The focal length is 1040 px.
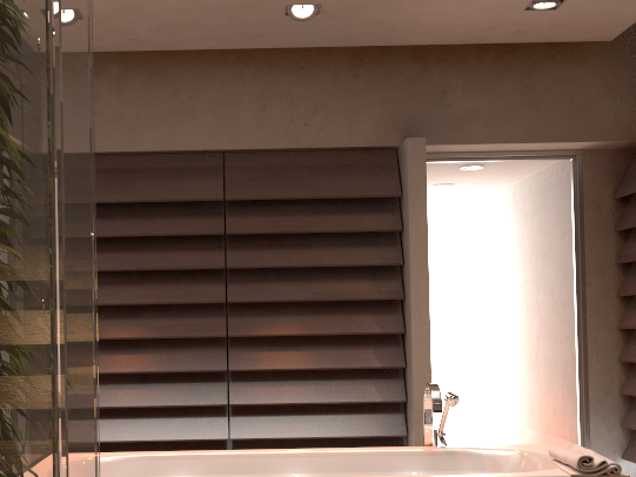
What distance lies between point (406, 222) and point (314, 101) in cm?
86

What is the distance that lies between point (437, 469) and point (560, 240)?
2520mm

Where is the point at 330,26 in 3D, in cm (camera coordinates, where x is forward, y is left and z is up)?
(533, -6, 106)

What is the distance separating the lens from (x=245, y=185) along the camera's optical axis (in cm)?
583

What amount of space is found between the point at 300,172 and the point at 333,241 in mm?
431

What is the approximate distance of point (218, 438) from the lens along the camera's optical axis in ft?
18.5

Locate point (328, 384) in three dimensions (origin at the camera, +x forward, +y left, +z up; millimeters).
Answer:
(5775, -58, -813)

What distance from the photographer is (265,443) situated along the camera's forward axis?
18.9 feet

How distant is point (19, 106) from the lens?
1.48m

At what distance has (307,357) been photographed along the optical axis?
576cm

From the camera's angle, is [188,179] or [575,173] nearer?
[188,179]

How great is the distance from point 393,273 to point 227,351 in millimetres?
1032

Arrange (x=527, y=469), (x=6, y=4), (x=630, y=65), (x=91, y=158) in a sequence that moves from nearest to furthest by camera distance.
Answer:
(x=6, y=4), (x=91, y=158), (x=527, y=469), (x=630, y=65)

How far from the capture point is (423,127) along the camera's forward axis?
19.6ft

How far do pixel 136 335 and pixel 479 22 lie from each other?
7.95 feet

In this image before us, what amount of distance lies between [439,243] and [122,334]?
6.32 ft

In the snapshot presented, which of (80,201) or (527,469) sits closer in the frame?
(80,201)

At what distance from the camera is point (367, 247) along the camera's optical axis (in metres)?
5.86

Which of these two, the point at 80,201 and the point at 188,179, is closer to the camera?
the point at 80,201

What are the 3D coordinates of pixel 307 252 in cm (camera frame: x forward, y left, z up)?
(582, 6, -8)

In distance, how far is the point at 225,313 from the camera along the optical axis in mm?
5778

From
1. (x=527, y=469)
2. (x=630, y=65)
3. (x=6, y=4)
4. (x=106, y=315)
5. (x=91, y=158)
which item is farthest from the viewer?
(x=630, y=65)

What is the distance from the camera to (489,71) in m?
6.03
